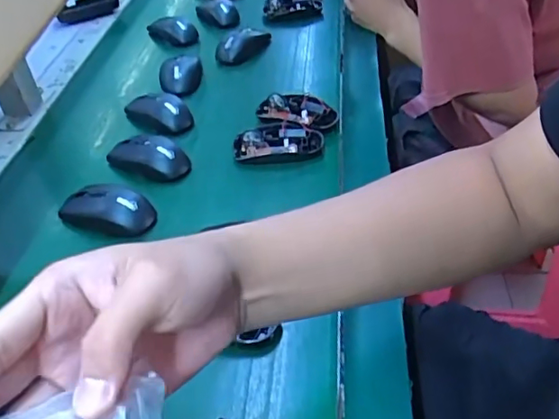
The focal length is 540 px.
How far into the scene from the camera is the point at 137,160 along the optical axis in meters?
0.620

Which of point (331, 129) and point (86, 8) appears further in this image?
point (86, 8)

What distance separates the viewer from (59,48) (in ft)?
2.833

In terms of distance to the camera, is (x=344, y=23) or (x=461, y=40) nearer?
(x=461, y=40)

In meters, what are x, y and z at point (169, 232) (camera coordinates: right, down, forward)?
(-0.113, 0.022, 0.568)

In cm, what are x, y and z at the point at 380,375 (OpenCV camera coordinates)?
(8.1, 13.1, 43.8)

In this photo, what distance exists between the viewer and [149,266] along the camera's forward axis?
24.6 cm

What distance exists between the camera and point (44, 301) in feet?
0.796

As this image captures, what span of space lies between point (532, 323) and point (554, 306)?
0.058 m

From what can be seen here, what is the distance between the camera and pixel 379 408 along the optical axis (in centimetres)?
41.6

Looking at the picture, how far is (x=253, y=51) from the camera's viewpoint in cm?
81.3

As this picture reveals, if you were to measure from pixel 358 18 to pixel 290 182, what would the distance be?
38.2cm

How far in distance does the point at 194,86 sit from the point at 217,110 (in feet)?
0.265

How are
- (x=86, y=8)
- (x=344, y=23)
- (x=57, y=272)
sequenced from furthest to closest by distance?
(x=86, y=8)
(x=344, y=23)
(x=57, y=272)

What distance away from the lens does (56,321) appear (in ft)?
0.810

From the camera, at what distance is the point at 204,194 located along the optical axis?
603 mm

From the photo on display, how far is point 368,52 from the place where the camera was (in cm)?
80.1

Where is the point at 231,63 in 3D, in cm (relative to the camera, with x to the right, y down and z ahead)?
(-7.2, -22.0, 80.4)

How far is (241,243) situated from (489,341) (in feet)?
1.199

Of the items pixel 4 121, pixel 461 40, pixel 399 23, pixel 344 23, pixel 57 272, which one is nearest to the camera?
pixel 57 272

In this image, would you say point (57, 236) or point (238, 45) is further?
point (238, 45)

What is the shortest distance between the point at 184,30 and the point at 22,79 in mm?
279

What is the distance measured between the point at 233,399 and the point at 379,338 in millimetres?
128
